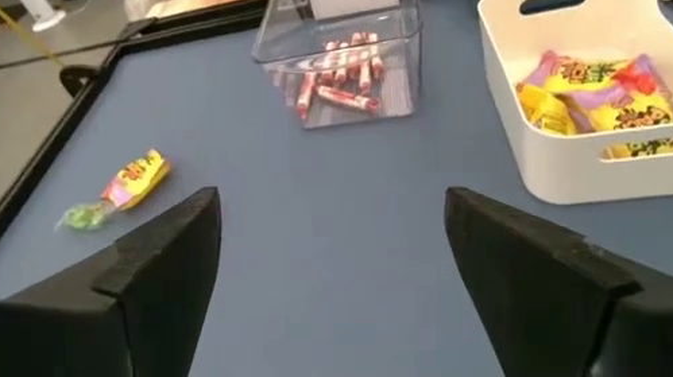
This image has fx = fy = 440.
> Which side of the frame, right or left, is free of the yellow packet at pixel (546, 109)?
left
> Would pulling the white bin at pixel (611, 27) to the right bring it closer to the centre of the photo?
no
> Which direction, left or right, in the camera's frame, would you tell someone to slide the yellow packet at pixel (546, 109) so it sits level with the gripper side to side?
left
